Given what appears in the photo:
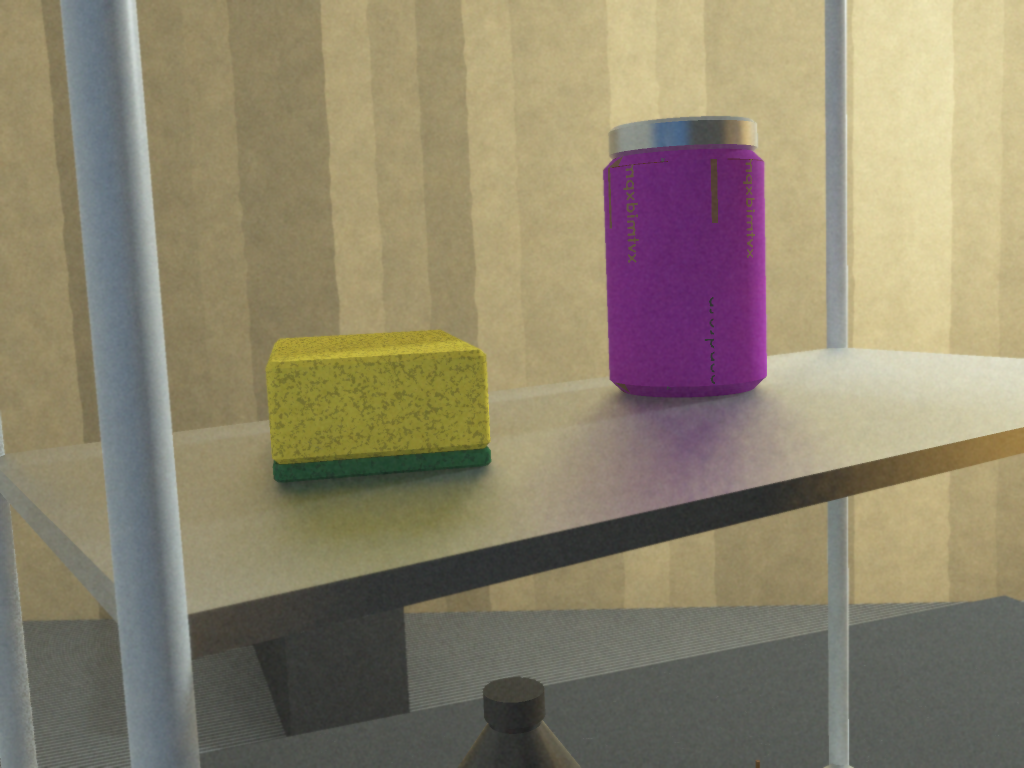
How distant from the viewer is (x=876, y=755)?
2.517 feet

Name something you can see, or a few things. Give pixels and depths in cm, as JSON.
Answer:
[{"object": "jar", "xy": [685, 257], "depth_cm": 48.7}]

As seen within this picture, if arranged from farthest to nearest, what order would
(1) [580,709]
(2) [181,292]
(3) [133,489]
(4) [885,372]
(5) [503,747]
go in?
(2) [181,292] > (1) [580,709] > (4) [885,372] > (5) [503,747] > (3) [133,489]

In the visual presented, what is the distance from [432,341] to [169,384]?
3.071m

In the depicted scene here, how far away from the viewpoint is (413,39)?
3.107 meters

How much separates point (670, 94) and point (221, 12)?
136.1 cm

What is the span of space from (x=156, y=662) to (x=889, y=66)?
3.207 metres

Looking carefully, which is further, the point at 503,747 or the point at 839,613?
the point at 839,613

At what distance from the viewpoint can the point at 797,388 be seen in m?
0.516

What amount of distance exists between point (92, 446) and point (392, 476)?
0.160m

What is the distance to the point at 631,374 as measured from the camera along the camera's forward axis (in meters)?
0.509

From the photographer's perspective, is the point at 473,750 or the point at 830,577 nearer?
the point at 473,750

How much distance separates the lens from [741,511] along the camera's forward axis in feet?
1.014

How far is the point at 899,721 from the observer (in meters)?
0.819

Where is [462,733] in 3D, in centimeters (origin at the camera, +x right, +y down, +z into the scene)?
(-3.9, 27.7, 83.1)

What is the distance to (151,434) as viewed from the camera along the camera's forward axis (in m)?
0.206

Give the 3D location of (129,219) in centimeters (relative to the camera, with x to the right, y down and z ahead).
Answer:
(-7.3, -3.1, 20.0)

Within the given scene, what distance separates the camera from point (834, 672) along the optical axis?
2.390 ft
